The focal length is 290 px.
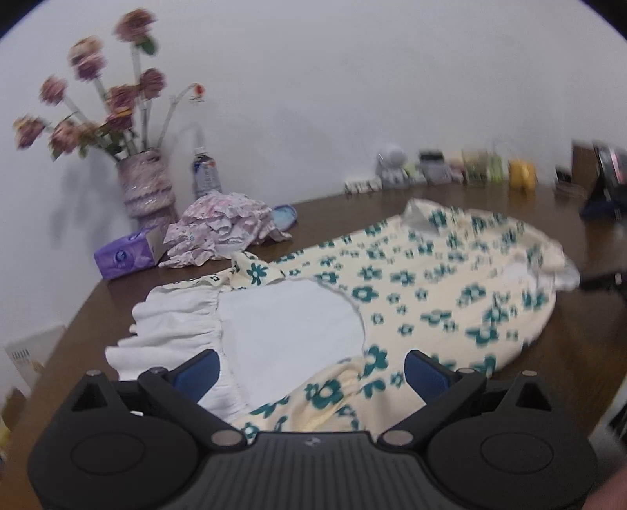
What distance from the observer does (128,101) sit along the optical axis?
0.415 m

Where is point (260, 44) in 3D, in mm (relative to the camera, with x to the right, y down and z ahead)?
(-147, -658, 593)

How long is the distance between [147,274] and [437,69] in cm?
107.1

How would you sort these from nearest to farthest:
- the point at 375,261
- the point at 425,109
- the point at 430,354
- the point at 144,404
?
the point at 144,404
the point at 430,354
the point at 375,261
the point at 425,109

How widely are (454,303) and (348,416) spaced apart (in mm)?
170

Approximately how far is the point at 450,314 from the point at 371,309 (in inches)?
3.14

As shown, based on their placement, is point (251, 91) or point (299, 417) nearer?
point (299, 417)

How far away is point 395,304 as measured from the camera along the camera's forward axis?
0.288 metres

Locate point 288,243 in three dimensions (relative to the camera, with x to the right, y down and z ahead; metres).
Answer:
(-0.044, -0.071, 0.508)

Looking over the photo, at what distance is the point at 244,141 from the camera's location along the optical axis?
0.705 meters

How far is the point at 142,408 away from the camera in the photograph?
0.080m

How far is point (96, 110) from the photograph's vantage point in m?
0.524

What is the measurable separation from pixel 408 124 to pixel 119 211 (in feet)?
3.005

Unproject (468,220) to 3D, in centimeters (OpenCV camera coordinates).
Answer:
(26.0, -10.6, 43.2)

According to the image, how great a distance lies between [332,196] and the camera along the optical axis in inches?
31.57

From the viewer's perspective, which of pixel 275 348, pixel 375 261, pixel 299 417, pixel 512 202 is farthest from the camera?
pixel 512 202

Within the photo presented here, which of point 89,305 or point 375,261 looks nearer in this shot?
point 375,261

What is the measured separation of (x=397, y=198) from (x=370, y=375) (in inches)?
23.18

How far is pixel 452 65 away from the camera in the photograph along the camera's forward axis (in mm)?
741

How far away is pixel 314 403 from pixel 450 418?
12.6 cm

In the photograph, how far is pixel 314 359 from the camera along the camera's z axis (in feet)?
0.785

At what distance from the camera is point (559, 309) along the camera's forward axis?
22.8 centimetres

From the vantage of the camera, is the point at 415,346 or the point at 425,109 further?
the point at 425,109
